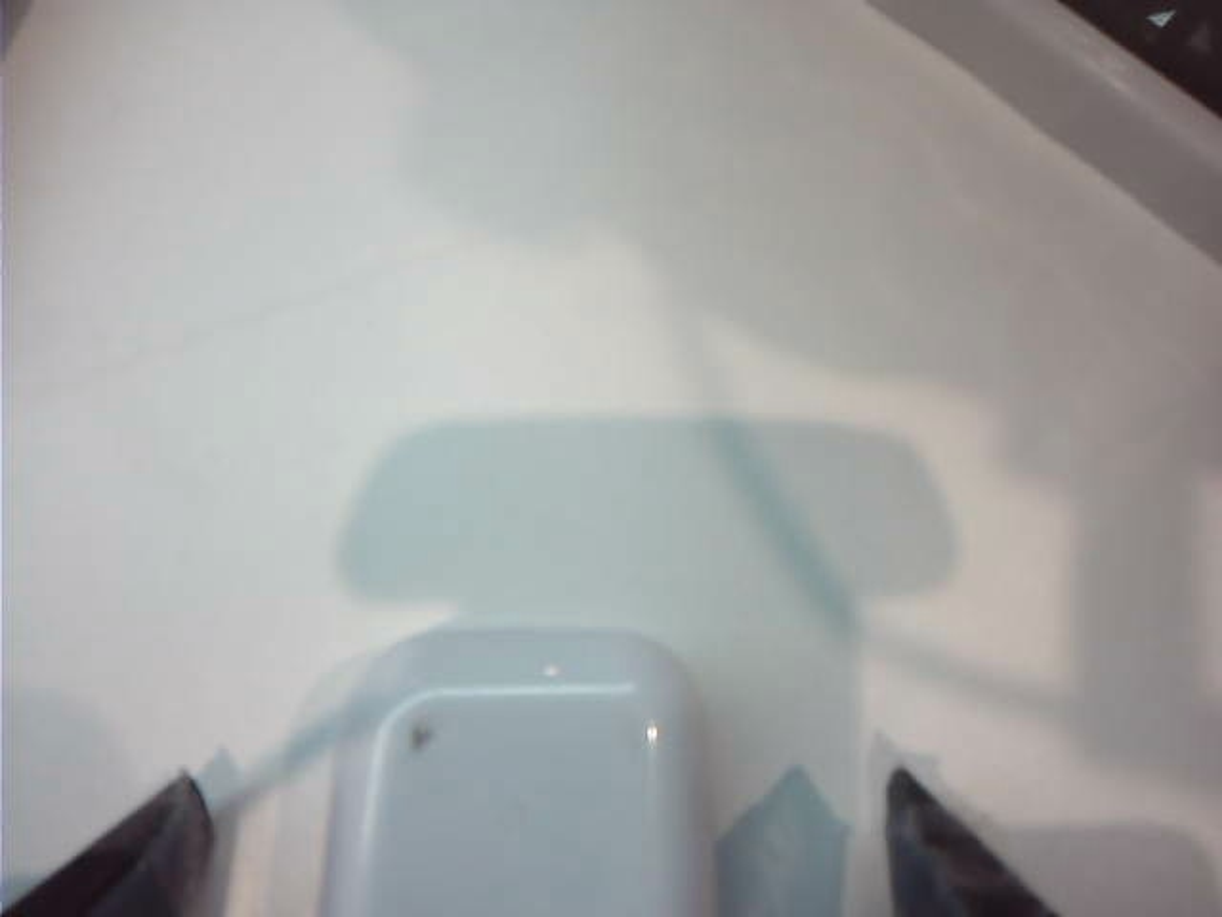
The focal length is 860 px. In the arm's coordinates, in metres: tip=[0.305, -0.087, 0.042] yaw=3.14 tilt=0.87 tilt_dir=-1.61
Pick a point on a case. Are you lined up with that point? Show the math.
Case: pixel (516, 776)
Where the gripper would land, going straight down: (542, 808)
Gap right in the picture ≈ -0.004 m
Gap up in the picture ≈ 0.004 m
Picture right, in the arm's axes = (cos(yaw), sin(yaw)) = (cos(3.14), sin(3.14)) = (-1.000, 0.002)
Picture up, in the arm's axes = (-sin(yaw), cos(yaw)) = (-0.002, -1.000)
Move = gap right × picture right + gap up × picture up = -0.004 × (-1.000, 0.002) + 0.004 × (-0.002, -1.000) = (0.004, -0.004) m
New position = tip + move = (0.305, -0.087) + (0.004, -0.004) = (0.309, -0.091) m
Length of the move = √(0.004² + (-0.004)²) = 0.006 m
Lined up (within 0.02 m)? 0.006 < 0.02, so yes
